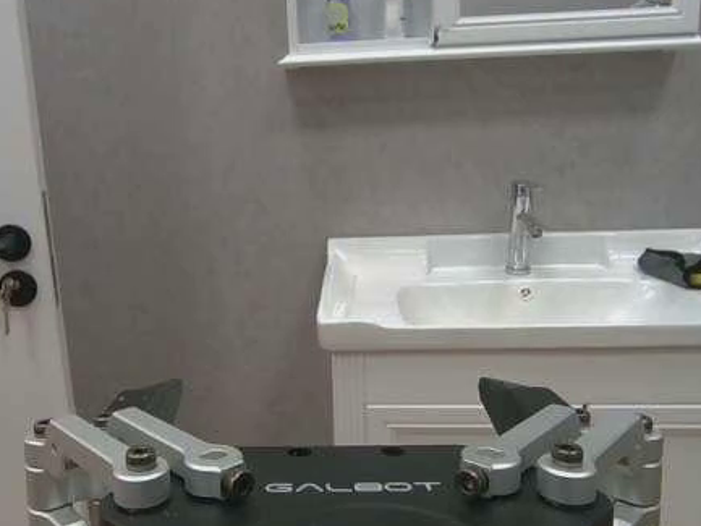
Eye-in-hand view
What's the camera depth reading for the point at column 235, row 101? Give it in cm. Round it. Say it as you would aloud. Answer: one hundred thirty-three centimetres
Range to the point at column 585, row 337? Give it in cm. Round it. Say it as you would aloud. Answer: ninety-six centimetres
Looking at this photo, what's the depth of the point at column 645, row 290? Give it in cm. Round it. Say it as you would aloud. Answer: one hundred twenty-seven centimetres
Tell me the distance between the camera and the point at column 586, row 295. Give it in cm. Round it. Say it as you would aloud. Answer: one hundred twenty-nine centimetres
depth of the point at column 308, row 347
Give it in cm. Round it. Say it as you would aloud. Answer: one hundred forty-seven centimetres
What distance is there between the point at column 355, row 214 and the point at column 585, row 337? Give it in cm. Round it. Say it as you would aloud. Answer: fifty-nine centimetres
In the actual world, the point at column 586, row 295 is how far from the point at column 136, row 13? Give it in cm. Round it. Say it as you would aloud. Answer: one hundred eight centimetres
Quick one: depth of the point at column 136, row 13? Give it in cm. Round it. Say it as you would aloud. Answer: one hundred twenty-nine centimetres
